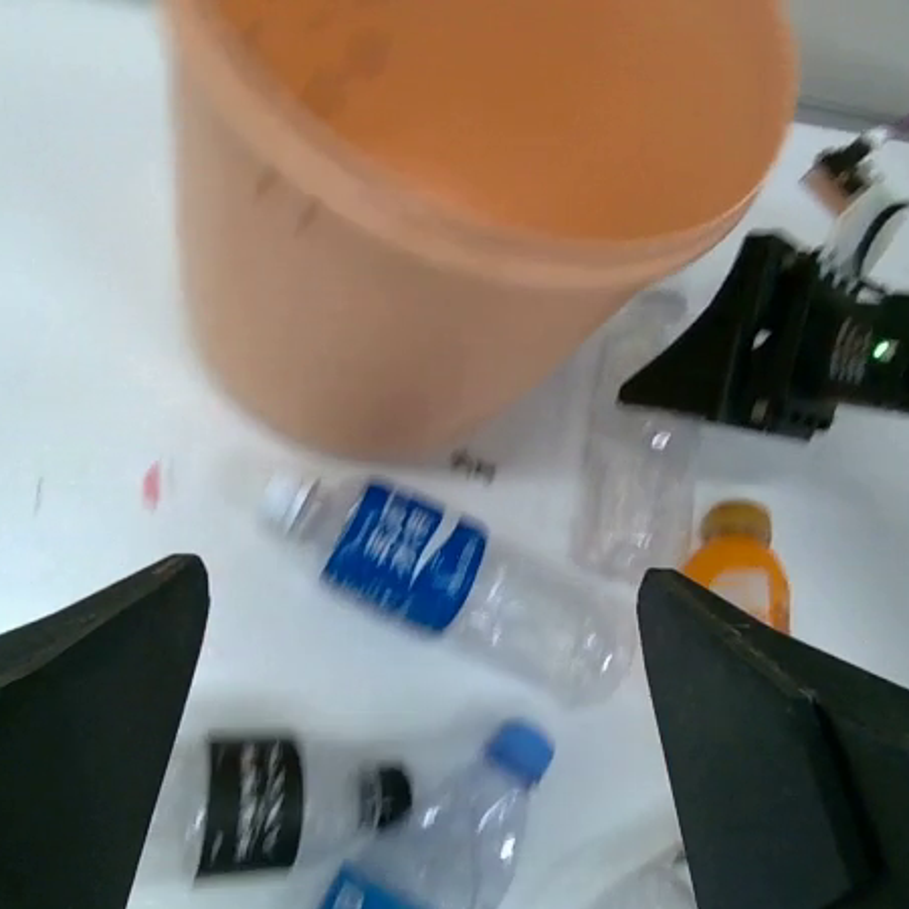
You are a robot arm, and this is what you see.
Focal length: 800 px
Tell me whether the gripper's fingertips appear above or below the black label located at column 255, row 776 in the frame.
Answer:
Above.
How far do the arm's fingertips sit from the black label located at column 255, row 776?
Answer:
About 22.5 cm.
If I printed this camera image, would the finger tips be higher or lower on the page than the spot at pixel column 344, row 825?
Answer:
Higher.
